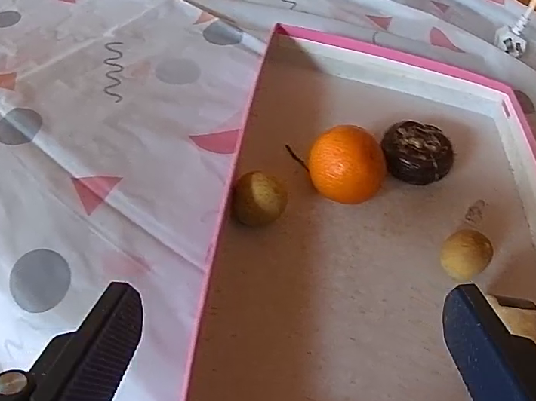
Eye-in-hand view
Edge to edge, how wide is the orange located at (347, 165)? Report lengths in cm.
3.8 cm

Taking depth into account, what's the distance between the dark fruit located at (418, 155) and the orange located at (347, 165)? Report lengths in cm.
5.5 cm

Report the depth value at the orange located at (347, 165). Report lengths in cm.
22.2 cm

